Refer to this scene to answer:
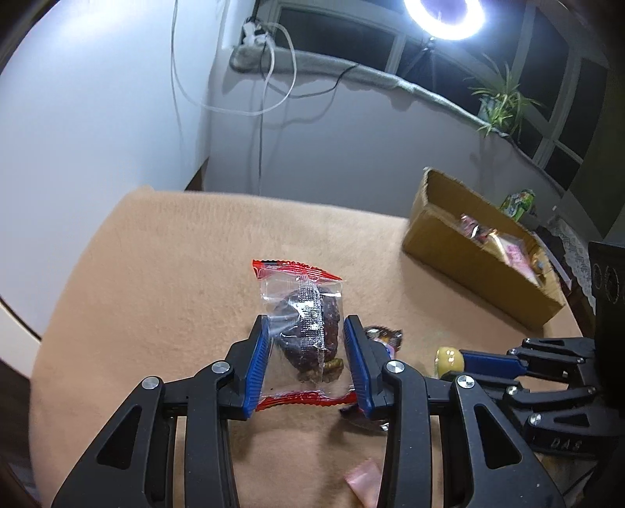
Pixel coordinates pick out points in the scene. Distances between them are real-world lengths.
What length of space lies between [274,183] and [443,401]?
708mm

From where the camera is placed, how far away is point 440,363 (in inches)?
5.05

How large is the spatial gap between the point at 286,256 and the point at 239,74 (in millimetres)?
536

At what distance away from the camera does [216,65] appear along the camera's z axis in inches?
16.51

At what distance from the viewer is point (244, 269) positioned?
0.201 m

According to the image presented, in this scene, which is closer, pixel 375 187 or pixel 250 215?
pixel 250 215

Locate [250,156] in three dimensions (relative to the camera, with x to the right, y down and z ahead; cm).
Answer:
(-16.3, -29.5, 62.7)

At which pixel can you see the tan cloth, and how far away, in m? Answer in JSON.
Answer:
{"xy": [156, 293], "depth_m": 0.164}

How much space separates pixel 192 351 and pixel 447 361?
17.0 centimetres

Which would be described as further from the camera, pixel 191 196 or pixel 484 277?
pixel 191 196

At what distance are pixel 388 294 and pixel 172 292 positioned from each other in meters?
0.190

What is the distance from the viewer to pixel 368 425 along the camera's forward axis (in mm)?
125

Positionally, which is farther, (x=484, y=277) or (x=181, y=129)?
(x=181, y=129)

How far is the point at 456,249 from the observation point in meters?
0.220

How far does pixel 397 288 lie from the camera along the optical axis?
223 mm

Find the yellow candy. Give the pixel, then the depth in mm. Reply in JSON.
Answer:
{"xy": [449, 362], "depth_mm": 126}

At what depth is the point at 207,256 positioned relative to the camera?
0.201 m

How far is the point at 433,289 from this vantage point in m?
0.233

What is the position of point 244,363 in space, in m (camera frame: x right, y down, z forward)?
(-0.023, 0.038, 0.080)
